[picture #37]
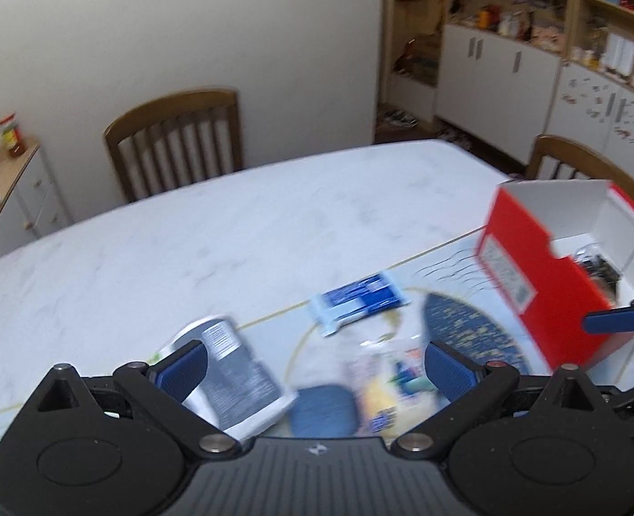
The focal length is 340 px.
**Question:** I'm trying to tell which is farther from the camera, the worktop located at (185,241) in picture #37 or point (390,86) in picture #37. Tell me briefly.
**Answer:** Point (390,86) in picture #37 lies farther out.

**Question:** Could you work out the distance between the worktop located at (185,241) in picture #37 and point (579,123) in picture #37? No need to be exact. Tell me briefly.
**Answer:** Around 210 cm, point to point.

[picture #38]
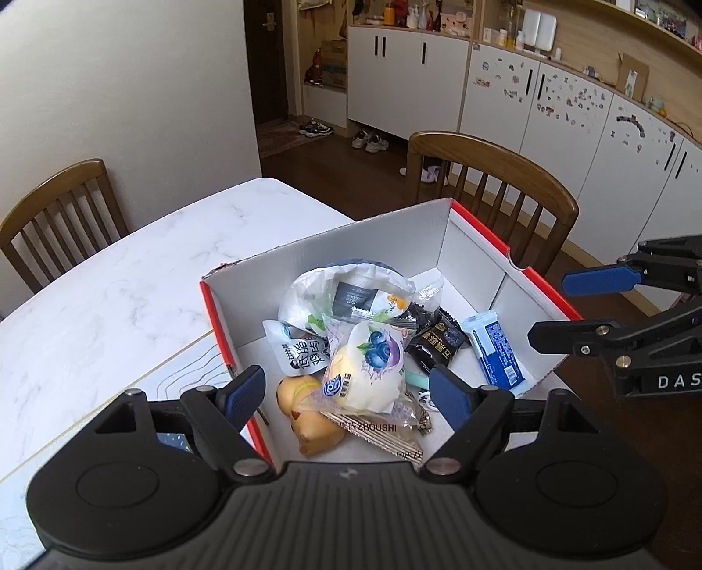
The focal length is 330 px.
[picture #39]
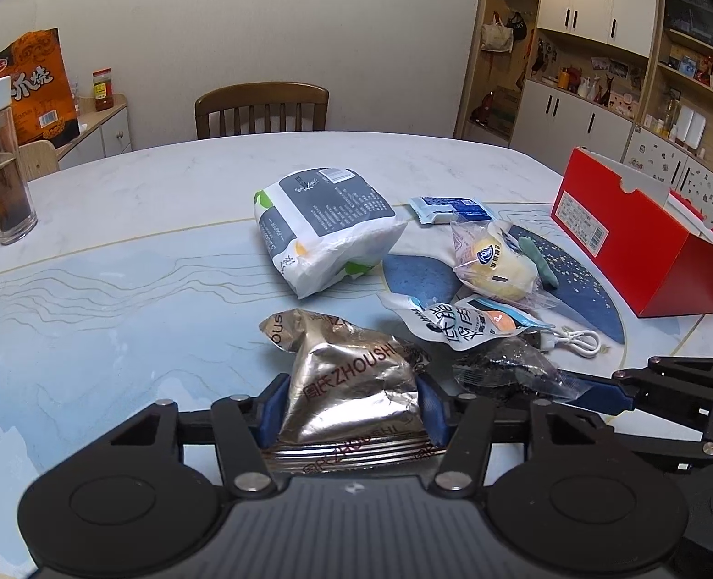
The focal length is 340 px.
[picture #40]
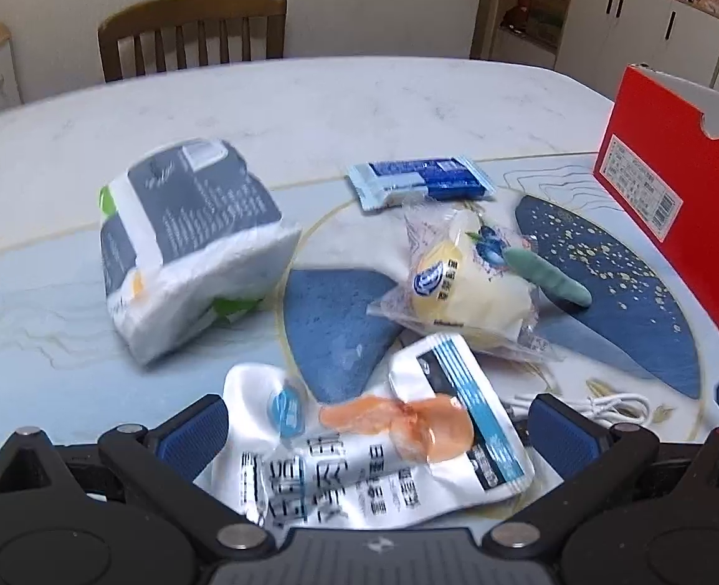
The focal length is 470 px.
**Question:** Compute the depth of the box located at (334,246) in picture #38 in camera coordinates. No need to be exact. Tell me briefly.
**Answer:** It's 32 cm away.

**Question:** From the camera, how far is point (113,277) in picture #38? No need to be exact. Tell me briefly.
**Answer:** Roughly 41 cm.

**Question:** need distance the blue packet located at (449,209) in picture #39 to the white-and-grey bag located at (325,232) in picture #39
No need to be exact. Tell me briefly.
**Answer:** Around 17 cm.

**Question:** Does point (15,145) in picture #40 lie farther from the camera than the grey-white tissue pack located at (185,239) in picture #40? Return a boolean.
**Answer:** True

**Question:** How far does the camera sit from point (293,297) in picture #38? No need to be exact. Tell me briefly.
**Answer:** That's 30 cm.

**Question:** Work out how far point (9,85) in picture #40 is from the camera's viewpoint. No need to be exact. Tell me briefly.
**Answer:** I'd estimate 77 cm.

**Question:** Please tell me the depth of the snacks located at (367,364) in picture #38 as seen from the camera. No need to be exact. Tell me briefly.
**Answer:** Estimated at 22 cm.

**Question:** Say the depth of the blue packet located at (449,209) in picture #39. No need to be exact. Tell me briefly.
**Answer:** 35 cm or so.

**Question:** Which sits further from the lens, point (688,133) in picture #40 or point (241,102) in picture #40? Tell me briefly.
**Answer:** Looks like point (241,102) in picture #40.

